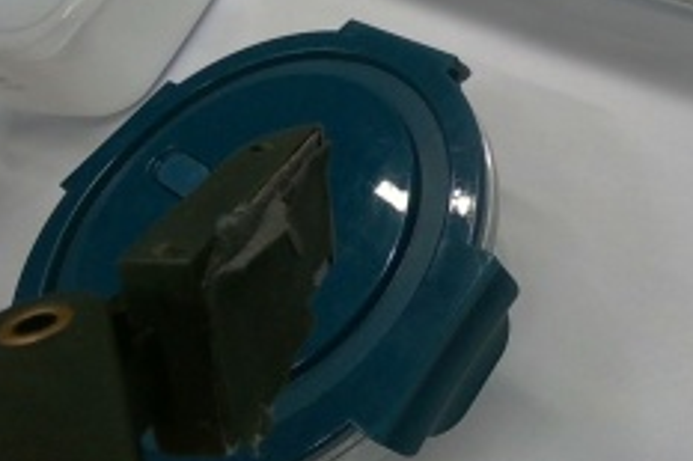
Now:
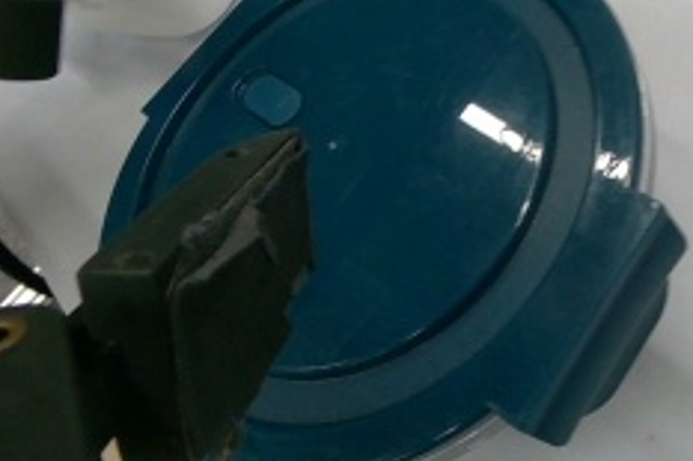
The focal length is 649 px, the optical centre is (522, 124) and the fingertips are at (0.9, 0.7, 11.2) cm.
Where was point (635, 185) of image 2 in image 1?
[476, 242]
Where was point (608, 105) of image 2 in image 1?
[459, 178]
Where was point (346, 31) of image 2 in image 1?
[251, 117]
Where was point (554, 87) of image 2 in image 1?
[419, 164]
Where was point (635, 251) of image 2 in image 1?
[470, 295]
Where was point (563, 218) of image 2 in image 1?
[419, 267]
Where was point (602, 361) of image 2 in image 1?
[446, 386]
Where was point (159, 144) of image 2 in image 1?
[75, 213]
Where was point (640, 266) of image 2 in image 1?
[476, 308]
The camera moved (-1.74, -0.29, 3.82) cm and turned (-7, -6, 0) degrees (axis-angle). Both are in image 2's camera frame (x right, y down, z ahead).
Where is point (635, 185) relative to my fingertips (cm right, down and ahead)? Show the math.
Same point in image 1: (476, 242)
Lens distortion: small
With the camera's turn undone = (476, 242) rotated by (7, 6, 0) degrees = (544, 161)
Disparity in x = 544 - 635 = -91 px
Pixels from centre = 544 - 522 = 22 px
Depth = (focal length * move right - pixels from centre * move ahead) / disparity = (649 * (-1.74) - 22 * 3.82) / (-91) = (-1129.26 - 84.04) / (-91) = -1213.3 / (-91) = 13.3 cm
Right of the camera = (x - centre x) * depth / focal length = (635 - 522) * 13.3 / 649 = 2.3 cm
Down from the camera = (y - centre y) * depth / focal length = (185 - 124) * 13.3 / 649 = 1.3 cm
Offset = (right, down, depth) - fingertips = (2.3, 1.3, 13.3) - (0.9, 0.7, 11.2) = (1.4, 0.6, 2.1) cm
Would closing now pinch that exact spot? no
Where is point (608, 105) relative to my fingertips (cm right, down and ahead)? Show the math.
Same point in image 1: (459, 178)
Lens distortion: small
With the camera's turn undone = (459, 178) rotated by (7, 6, 0) degrees = (527, 98)
Disparity in x = 527 - 608 = -81 px
Pixels from centre = 527 - 522 = 5 px
Depth = (focal length * move right - pixels from centre * move ahead) / disparity = (649 * (-1.74) - 5 * 3.82) / (-81) = (-1129.26 - 19.1) / (-81) = -1148.36 / (-81) = 14.2 cm
Right of the camera = (x - centre x) * depth / focal length = (608 - 522) * 14.2 / 649 = 1.9 cm
Down from the camera = (y - centre y) * depth / focal length = (105 - 124) * 14.2 / 649 = -0.4 cm
Offset = (right, down, depth) - fingertips = (1.9, -0.4, 14.2) - (0.9, 0.7, 11.2) = (1.0, -1.1, 3.0) cm
Would closing now pinch that exact spot? no
